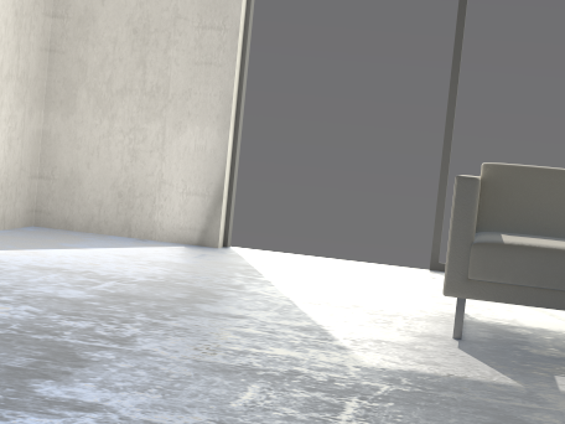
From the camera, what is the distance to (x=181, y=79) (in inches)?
260

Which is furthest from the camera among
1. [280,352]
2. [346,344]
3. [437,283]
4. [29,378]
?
[437,283]

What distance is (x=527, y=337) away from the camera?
13.9ft

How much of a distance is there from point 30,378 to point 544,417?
132cm

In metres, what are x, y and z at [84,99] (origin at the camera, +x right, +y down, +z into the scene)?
(-1.22, -0.69, 6.72)

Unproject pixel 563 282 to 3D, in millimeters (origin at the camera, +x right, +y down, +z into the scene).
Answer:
(988, 247, 3929)

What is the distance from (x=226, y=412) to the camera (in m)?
2.56

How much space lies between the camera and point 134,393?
8.66 feet

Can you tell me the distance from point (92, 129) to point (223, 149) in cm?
84

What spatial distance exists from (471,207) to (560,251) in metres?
0.34

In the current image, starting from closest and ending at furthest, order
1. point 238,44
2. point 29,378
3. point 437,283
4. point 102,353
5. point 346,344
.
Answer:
1. point 29,378
2. point 102,353
3. point 346,344
4. point 437,283
5. point 238,44

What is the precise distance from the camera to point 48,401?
2477 mm

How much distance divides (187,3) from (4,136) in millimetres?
1359

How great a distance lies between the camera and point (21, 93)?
6.43 m

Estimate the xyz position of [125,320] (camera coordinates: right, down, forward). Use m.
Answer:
(-0.53, 0.36, 3.68)

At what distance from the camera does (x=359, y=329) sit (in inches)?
159

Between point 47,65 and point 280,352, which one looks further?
point 47,65

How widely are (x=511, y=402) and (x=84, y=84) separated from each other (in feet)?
14.2

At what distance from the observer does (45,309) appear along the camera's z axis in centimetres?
373

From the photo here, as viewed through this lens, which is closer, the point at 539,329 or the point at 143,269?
the point at 539,329

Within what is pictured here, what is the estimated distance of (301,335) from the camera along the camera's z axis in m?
3.75

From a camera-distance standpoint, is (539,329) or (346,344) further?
(539,329)

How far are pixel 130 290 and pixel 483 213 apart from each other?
4.86ft
